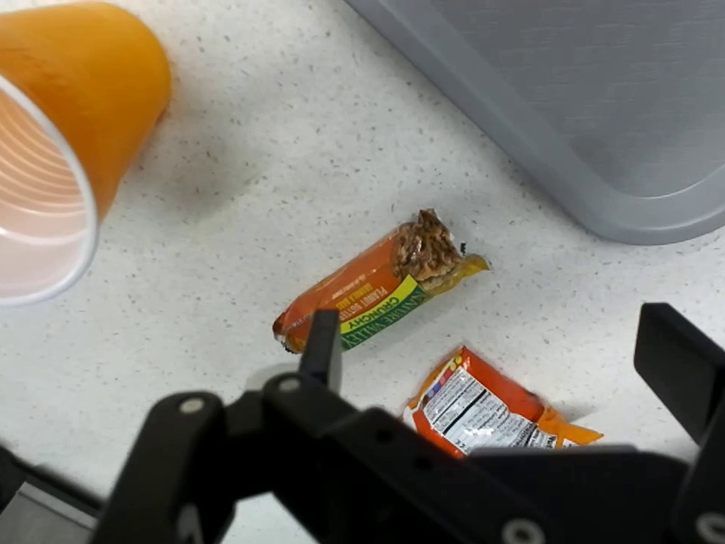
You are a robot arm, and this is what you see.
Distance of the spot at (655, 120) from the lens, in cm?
25.6 cm.
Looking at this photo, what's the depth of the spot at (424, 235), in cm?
28.7 cm.
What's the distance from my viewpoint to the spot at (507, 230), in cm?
30.1 cm.
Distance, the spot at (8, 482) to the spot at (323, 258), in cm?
32.1 cm.
